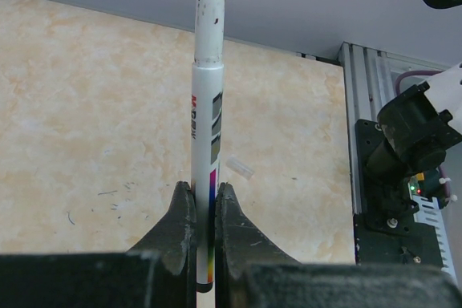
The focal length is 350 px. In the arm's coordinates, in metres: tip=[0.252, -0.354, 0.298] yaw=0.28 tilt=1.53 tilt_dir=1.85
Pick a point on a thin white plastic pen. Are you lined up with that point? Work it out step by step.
Thin white plastic pen: pixel (208, 108)
Spot straight below the gripper: (208, 192)
Gap right in the image ≈ -0.003 m
Gap up in the image ≈ 0.000 m
Image right, in the arm's axes = (cos(yaw), sin(yaw)) = (cos(0.28), sin(0.28)) = (0.961, 0.276)
Image up, in the arm's axes = (-sin(yaw), cos(yaw)) = (-0.276, 0.961)
Move = gap right × image right + gap up × image up = -0.003 × (0.961, 0.276) + 0.000 × (-0.276, 0.961) = (-0.003, -0.001) m
Target = tip + move = (0.252, -0.354) + (-0.003, -0.001) = (0.249, -0.355) m
Length of the move = √((-0.003)² + (-0.001)²) = 0.003 m
Lined up (within 0.02 m)? 0.003 < 0.02, so yes
